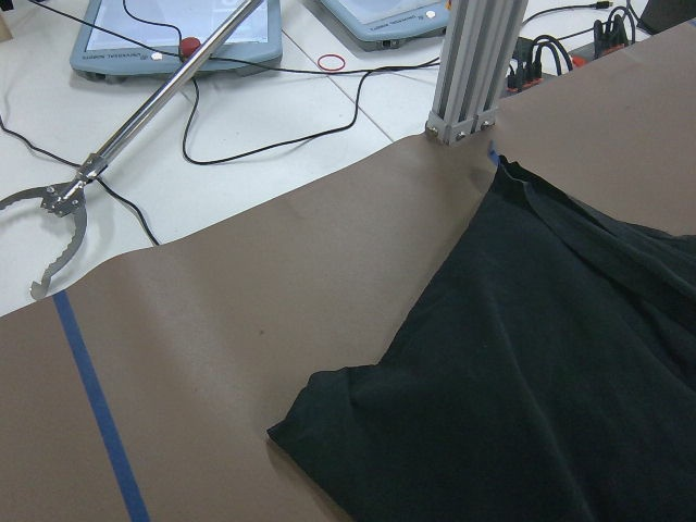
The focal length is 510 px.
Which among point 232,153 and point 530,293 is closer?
point 530,293

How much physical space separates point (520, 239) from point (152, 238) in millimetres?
387

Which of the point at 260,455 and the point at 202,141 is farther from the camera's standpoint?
the point at 202,141

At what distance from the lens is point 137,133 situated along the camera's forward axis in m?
0.622

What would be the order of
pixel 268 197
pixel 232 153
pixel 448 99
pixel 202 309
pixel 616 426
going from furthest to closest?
pixel 232 153 > pixel 268 197 > pixel 448 99 > pixel 202 309 > pixel 616 426

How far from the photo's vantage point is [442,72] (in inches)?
17.94

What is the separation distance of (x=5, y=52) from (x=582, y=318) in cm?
87.4

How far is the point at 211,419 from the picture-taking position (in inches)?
13.51

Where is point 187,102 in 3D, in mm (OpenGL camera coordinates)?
(-223, 223, -701)

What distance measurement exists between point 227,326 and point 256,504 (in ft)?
0.419

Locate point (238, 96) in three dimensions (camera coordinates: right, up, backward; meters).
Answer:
(-0.155, 0.236, -0.712)

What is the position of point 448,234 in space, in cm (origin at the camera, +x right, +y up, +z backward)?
(8.7, 2.6, -43.9)

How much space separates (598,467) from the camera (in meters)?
0.330

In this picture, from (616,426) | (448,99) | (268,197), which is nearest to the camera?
(616,426)

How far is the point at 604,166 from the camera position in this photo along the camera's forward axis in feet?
1.612

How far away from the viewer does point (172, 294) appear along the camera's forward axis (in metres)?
0.399

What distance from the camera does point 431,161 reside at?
0.489m

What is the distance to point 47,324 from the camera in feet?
1.251

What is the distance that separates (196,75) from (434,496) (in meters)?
0.653

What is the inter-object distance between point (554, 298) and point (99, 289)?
358 millimetres

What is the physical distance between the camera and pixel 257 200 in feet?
1.973

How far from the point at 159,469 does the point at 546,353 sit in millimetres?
278

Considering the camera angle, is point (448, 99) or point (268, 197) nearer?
point (448, 99)
